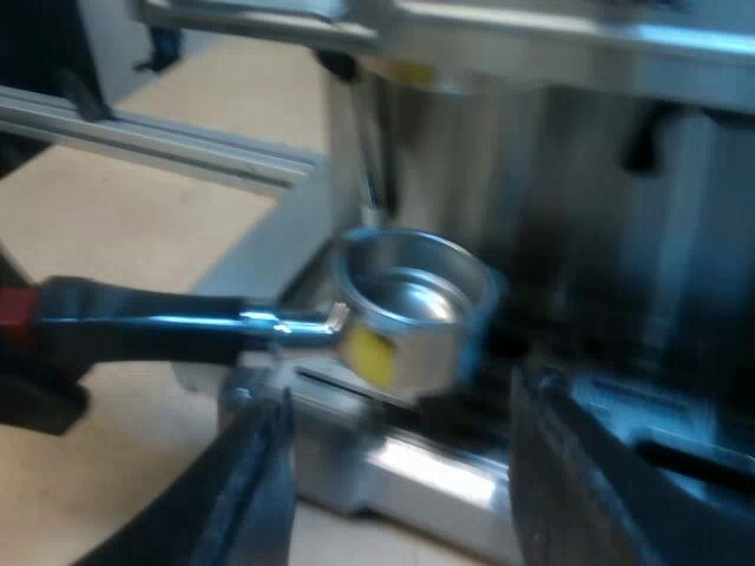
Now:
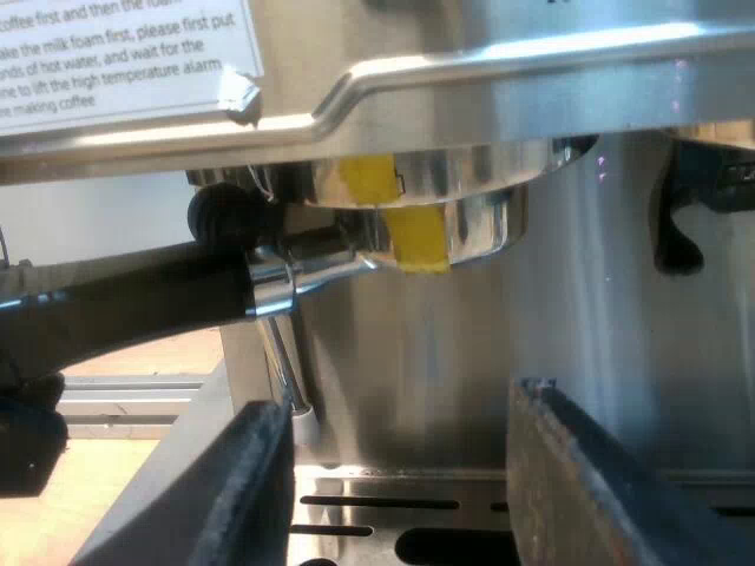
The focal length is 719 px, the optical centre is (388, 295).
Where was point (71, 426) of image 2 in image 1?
[215, 174]
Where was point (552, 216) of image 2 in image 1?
[588, 96]
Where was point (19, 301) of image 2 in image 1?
moved
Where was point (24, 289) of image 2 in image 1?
moved
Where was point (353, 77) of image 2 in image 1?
[396, 7]
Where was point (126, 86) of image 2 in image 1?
out of view
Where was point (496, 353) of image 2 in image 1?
[526, 195]
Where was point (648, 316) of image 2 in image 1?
[649, 192]
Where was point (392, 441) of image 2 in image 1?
hidden
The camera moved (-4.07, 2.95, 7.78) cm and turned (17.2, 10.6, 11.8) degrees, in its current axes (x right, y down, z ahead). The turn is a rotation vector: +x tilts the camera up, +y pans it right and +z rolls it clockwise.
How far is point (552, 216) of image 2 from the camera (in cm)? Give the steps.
Same point in image 1: (588, 96)
Lens distortion: small
With the camera's turn undone = (588, 96) rotated by (-17.2, -10.6, -11.8) degrees = (425, 298)
Disparity in x = 425 - 552 = -127 px
Pixels from centre = 425 - 388 = 37 px
Depth = (focal length * move right - pixels from centre * move ahead) / disparity = (719 * (-4.07) - 37 * 7.78) / (-127) = (-2926.33 - 287.86) / (-127) = -3214.19 / (-127) = 25.3 cm
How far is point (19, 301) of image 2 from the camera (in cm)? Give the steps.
Same point in image 1: it moved, so can't triangulate
Estimated depth: about 18.4 cm
